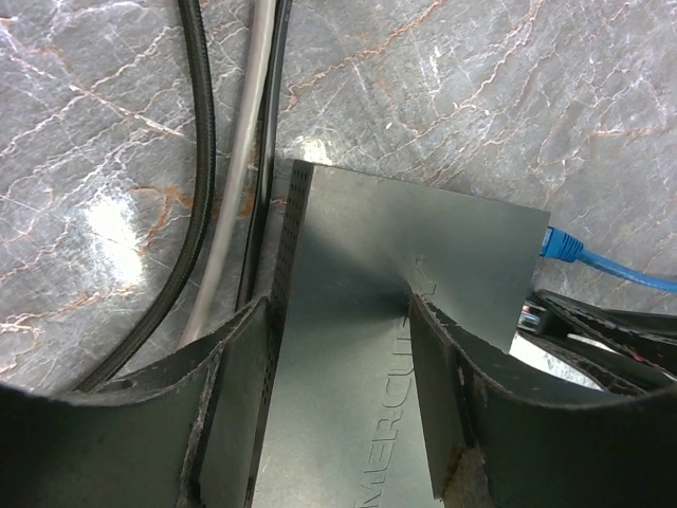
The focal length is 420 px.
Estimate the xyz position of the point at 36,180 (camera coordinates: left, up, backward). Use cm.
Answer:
(9.3, 2.3, -12.4)

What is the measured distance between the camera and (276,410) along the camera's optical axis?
0.140 meters

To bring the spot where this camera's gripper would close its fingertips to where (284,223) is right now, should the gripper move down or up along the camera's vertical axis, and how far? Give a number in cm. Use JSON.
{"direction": "up", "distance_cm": 3.0}

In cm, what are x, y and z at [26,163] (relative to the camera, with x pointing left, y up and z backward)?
(9.4, 2.7, -12.2)

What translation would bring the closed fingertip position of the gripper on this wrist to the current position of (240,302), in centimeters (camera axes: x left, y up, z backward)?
(3.7, 0.1, -0.3)

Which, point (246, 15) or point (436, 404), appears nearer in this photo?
point (436, 404)

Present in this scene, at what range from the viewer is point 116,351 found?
0.142 m

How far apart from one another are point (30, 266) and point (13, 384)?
0.042 meters

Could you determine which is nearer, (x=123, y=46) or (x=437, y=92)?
(x=123, y=46)

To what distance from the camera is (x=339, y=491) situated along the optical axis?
0.525 feet

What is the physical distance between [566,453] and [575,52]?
0.182 m

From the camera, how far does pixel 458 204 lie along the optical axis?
146 mm

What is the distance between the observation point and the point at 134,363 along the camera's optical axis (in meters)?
0.148

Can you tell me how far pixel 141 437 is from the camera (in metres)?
0.055

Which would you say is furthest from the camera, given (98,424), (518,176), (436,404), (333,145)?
(518,176)

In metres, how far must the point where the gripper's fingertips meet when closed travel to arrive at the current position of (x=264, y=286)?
0.030

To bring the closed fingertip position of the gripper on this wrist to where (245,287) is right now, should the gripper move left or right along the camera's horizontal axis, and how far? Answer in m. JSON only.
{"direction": "left", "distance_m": 0.034}

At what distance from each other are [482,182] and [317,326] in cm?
9.6

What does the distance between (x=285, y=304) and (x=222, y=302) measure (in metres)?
0.032

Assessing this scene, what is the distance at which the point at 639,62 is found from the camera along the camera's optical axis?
188 mm

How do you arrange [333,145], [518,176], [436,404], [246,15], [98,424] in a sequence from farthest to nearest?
[518,176] > [333,145] > [246,15] > [436,404] > [98,424]

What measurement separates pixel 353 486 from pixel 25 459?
14.6 cm

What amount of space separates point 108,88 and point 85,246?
0.163 feet

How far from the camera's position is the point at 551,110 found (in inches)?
7.04

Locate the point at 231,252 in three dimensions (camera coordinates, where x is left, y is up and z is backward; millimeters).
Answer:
(41, 1, -150)

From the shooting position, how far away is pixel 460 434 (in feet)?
0.277
